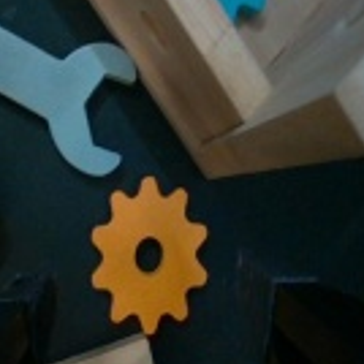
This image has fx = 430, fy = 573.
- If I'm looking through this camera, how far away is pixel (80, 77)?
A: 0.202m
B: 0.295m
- A
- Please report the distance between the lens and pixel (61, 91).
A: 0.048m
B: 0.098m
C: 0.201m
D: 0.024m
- C
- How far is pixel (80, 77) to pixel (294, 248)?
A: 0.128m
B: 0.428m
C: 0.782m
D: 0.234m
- A
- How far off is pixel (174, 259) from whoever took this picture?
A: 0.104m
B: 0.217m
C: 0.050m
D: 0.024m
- B
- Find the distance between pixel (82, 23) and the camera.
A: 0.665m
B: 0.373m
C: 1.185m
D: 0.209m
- D
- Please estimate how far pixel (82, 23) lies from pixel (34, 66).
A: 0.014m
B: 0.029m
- B
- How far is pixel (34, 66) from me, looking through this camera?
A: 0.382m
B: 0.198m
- B
